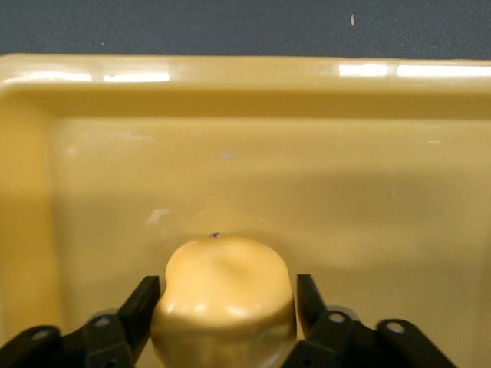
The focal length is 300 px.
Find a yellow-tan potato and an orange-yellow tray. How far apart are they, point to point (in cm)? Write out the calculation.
Yellow-tan potato: pixel (222, 291), depth ≈ 12.1 cm
Orange-yellow tray: pixel (231, 77), depth ≈ 13.8 cm
Gap across the image ≈ 9.4 cm
Depth gap = 13.8 − 12.1 = 1.7 cm
Straight-line distance = √(gap across the image² + depth gap²) = √(9.4² + 1.7²) = 9.6 cm
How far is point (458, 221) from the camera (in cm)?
17.3
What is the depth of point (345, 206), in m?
0.169
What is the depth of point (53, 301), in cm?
16.3
